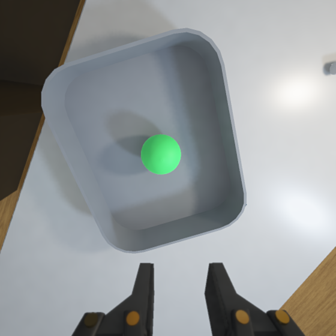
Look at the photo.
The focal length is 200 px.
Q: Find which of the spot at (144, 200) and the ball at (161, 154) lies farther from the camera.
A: The spot at (144, 200)
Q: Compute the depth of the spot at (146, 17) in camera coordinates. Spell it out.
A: Ten inches
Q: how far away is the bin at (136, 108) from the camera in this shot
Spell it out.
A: Eleven inches
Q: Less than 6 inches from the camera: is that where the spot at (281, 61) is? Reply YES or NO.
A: NO
